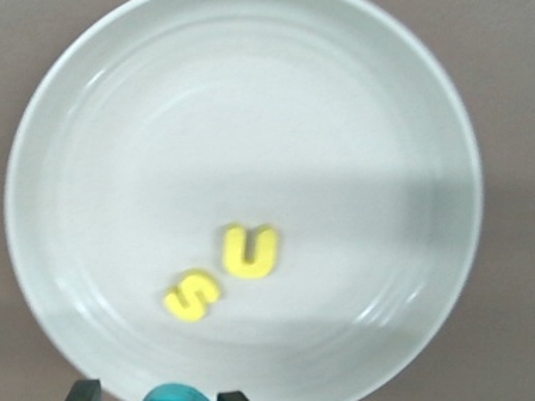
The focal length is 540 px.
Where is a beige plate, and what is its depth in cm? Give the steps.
Pixel: (241, 87)
Endpoints: (8, 160), (479, 228)
Size in the image = √((479 - 8)² + (228 - 160)²) = 476 px
Actual size ≈ 19.7 cm
Distance = focal length · actual size / size in the image = 540 · 19.7 / 476 = 22.3 cm
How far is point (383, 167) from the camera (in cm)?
23.8
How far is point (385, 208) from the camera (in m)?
0.243
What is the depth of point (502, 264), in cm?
25.7
